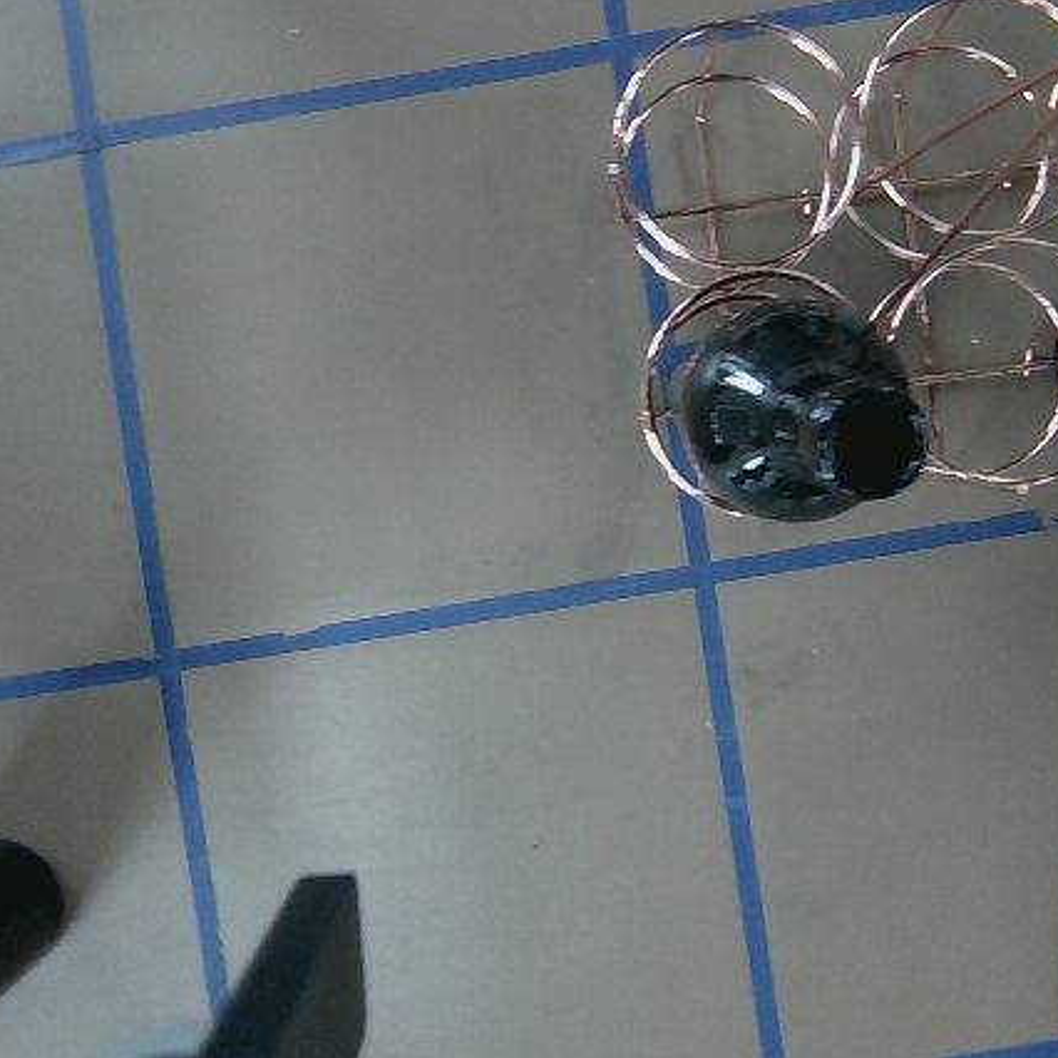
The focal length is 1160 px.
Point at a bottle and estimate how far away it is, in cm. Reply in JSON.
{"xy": [803, 423], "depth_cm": 28.3}
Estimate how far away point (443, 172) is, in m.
0.517
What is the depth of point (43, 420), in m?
0.520
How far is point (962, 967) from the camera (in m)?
0.520
